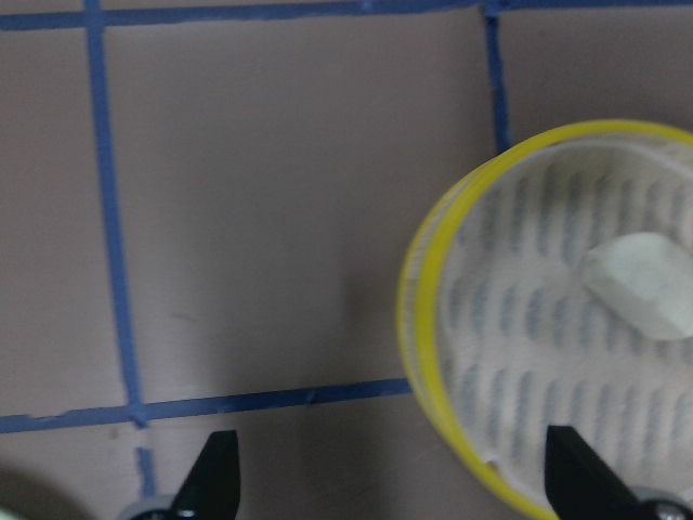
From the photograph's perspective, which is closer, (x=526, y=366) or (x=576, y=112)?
(x=526, y=366)

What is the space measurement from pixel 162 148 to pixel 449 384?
0.727 ft

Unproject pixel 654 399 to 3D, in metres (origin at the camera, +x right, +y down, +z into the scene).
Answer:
(0.182, 0.082, 0.299)

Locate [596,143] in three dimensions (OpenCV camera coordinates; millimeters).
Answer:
(136, -65, 276)

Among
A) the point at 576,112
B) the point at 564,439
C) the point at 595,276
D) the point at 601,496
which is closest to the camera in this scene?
the point at 601,496

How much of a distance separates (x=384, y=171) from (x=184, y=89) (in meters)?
0.13

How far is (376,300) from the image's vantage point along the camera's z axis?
1.023 feet

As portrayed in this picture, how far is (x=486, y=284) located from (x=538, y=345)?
47 millimetres

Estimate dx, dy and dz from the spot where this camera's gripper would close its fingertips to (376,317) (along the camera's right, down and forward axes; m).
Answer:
(0.004, -0.023, 0.152)

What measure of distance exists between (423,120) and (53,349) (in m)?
0.27

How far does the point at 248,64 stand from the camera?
306mm

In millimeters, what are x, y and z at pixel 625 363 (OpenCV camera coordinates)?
(165, 61, 299)

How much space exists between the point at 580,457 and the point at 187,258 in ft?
0.80

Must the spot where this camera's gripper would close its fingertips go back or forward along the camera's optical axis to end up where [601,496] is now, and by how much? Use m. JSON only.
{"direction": "back", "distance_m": 0.046}

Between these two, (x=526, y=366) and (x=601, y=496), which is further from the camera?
(x=526, y=366)

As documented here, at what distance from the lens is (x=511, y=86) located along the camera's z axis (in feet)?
1.04

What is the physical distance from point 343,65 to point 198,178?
0.11 metres

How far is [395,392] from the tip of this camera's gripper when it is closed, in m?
0.15

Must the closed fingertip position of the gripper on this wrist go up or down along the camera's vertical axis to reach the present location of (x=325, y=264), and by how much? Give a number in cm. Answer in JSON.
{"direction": "up", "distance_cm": 5.6}

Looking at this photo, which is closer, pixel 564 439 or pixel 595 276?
pixel 564 439

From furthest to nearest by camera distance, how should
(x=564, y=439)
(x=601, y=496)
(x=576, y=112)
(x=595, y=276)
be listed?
(x=576, y=112)
(x=595, y=276)
(x=564, y=439)
(x=601, y=496)

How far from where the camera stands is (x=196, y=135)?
305 mm

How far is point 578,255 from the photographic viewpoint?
0.30 m

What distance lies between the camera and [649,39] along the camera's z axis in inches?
12.71

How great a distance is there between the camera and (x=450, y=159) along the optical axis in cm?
31.4

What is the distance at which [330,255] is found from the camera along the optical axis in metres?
0.31

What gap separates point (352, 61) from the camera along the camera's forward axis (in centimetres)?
31.0
